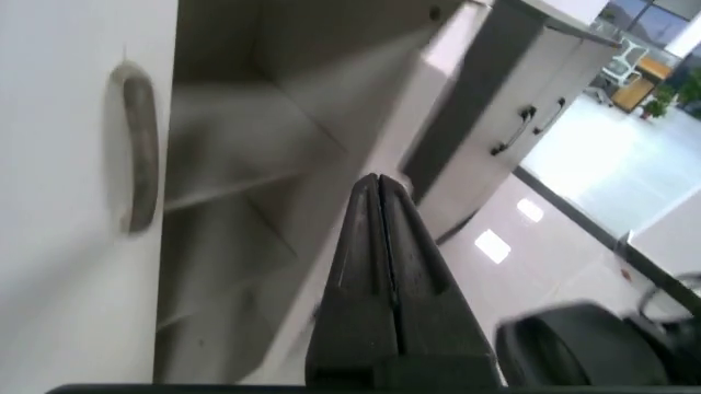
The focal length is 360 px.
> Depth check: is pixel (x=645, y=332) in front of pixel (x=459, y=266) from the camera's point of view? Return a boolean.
True
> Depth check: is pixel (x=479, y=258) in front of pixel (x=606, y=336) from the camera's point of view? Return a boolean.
False
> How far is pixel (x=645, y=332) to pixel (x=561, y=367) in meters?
0.095 m
